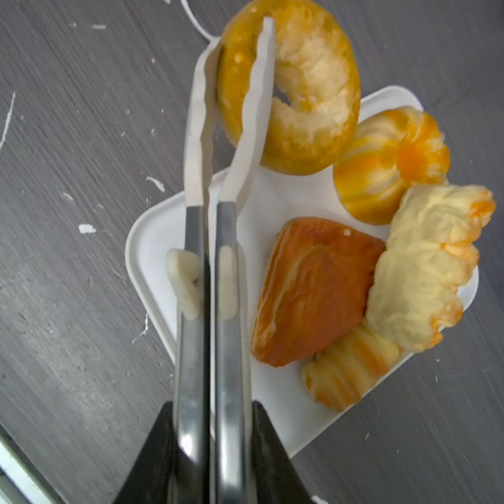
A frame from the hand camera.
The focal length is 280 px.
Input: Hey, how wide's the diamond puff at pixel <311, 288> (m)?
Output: 0.078 m.
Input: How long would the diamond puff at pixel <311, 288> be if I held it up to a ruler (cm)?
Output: 11.1 cm.
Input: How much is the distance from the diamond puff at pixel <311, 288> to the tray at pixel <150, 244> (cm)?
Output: 12.4 cm.
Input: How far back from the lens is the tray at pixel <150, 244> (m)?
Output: 0.215 m.
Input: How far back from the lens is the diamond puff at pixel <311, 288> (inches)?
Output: 8.3 in.
